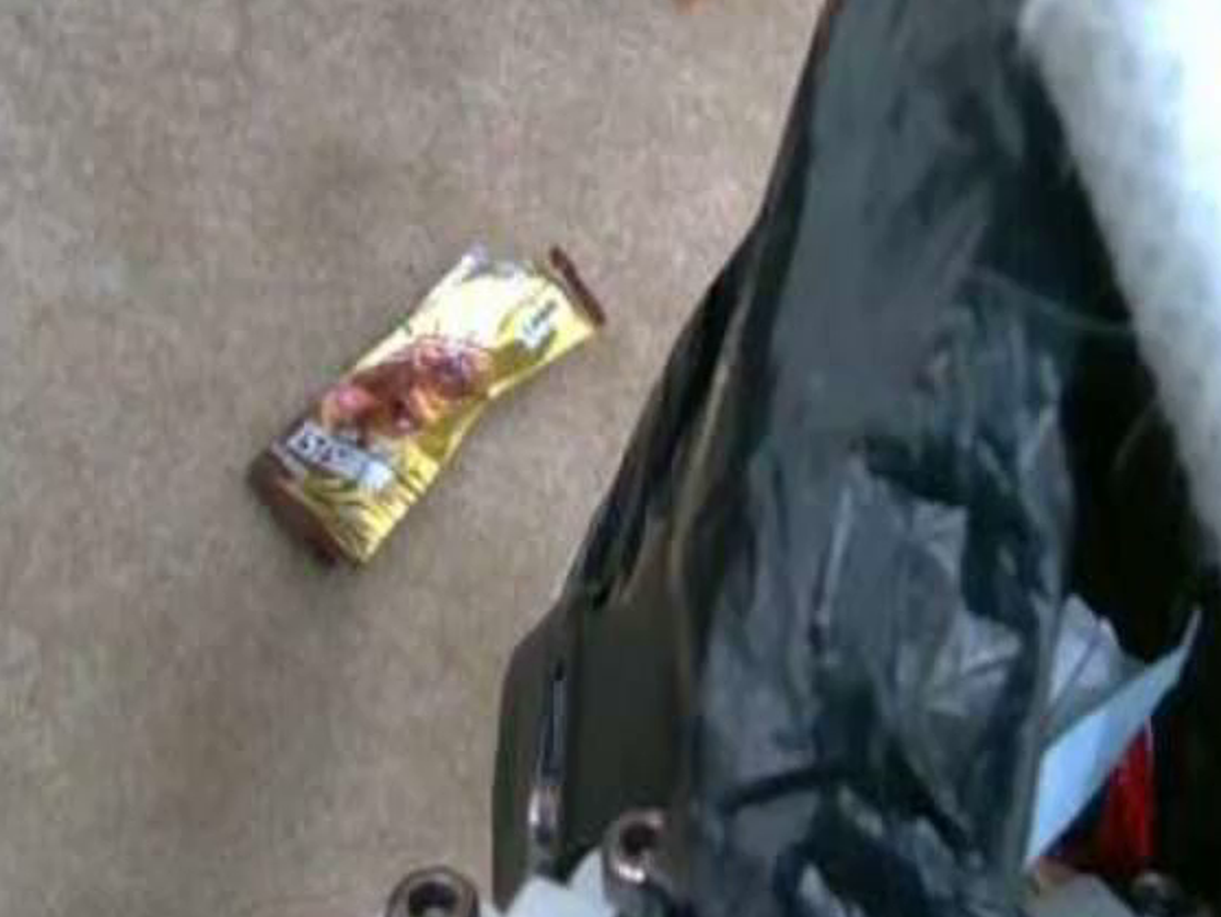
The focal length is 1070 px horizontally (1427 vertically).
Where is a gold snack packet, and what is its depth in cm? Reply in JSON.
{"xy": [375, 443], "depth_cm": 55.7}
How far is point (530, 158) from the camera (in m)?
0.673
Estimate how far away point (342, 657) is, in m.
0.539
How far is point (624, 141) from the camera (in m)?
0.709
